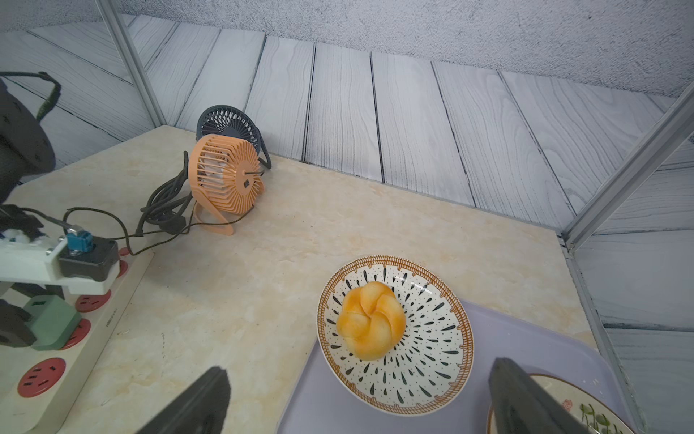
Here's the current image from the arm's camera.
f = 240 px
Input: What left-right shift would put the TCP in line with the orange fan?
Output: Left by 203 mm.
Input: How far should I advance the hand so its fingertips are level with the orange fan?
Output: Approx. 331 mm.
